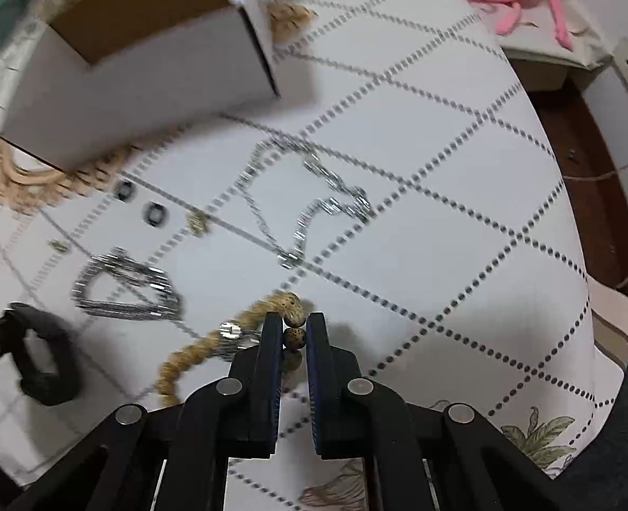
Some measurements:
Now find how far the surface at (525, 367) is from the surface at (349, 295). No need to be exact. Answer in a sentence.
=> The surface at (349, 295) and the surface at (525, 367) are 10 cm apart.
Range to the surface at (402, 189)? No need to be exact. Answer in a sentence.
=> The distance from the camera to the surface at (402, 189) is 15 cm.
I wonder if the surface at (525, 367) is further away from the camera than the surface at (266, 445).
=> yes
